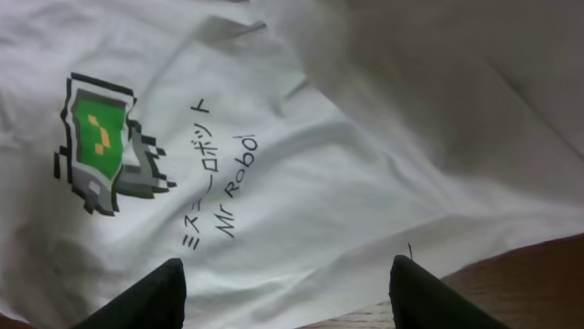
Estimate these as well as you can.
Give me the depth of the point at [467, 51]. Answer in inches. It's 6.1 inches away.
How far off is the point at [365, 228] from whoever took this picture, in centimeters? Maybe 18.9 centimeters.
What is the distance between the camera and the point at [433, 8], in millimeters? It's roughly 157 millimeters from the lens.
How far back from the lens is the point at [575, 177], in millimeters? Close to 149 millimeters.
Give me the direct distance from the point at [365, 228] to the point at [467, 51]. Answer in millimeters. Somewhere around 107 millimeters.
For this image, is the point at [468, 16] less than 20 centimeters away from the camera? Yep.
